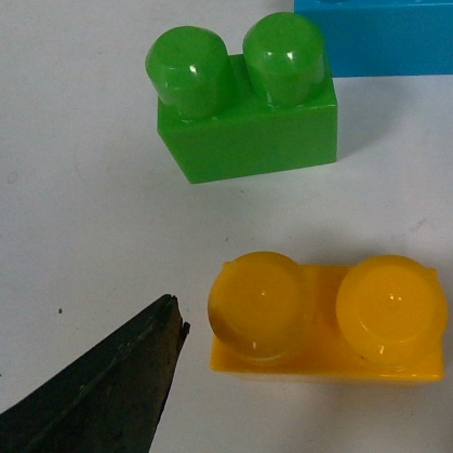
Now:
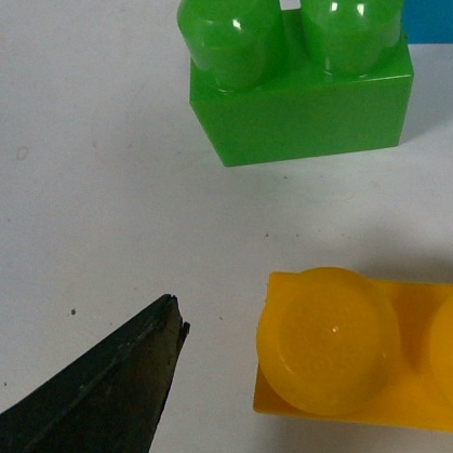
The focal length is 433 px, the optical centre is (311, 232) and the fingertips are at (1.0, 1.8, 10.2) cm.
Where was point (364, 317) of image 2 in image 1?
[285, 283]
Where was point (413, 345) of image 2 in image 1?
[332, 312]
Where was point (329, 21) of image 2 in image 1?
[266, 65]
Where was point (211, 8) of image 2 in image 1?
[172, 57]
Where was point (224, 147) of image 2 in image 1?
[189, 167]
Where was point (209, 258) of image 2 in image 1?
[178, 261]
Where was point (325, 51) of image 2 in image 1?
[266, 88]
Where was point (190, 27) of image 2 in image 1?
[156, 72]
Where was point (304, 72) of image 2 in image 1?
[251, 105]
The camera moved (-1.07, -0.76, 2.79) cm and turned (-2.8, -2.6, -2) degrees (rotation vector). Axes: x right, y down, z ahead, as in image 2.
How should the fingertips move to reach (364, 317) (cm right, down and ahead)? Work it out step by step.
Same point in image 1: (285, 283)
Lens distortion: small
With the camera's turn undone = (285, 283) rotated by (2.8, 2.6, 2) degrees = (303, 261)
Shift in x = 303 − 364 = -61 px
Pixels from centre = 303 − 311 = -8 px
Depth = (focal length × move right − pixels from centre × move ahead) / shift = (433 × (-1.07) − (-8) × 2.79) / (-61) = (-463.31 − (-22.32)) / (-61) = -440.99 / (-61) = 7.2 cm
Right of the camera = (x − centre x) × depth / focal length = (364 − 311) × 7.2 / 433 = 0.9 cm
Down from the camera = (y − centre y) × depth / focal length = (317 − 232) × 7.2 / 433 = 1.4 cm
From the fingertips = (right, down, depth) − fingertips = (0.9, 1.4, 7.2) − (1.0, 1.8, 10.2) = (-0.1, -0.4, -3.0) cm
Would the fingertips close on that exact spot? no
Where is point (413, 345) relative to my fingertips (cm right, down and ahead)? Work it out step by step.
Same point in image 1: (332, 312)
Lens distortion: small
With the camera's turn undone = (332, 312) rotated by (2.8, 2.6, 2) degrees = (349, 292)
Shift in x = 349 − 413 = -64 px
Pixels from centre = 349 − 311 = 38 px
Depth = (focal length × move right − pixels from centre × move ahead) / shift = (433 × (-1.07) − 38 × 2.79) / (-64) = (-463.31 − 106.02) / (-64) = -569.33 / (-64) = 8.9 cm
Right of the camera = (x − centre x) × depth / focal length = (413 − 311) × 8.9 / 433 = 2.1 cm
Down from the camera = (y − centre y) × depth / focal length = (345 − 232) × 8.9 / 433 = 2.3 cm
From the fingertips = (right, down, depth) − fingertips = (2.1, 2.3, 8.9) − (1.0, 1.8, 10.2) = (1.1, 0.5, -1.3) cm
Would the fingertips close on that exact spot? yes
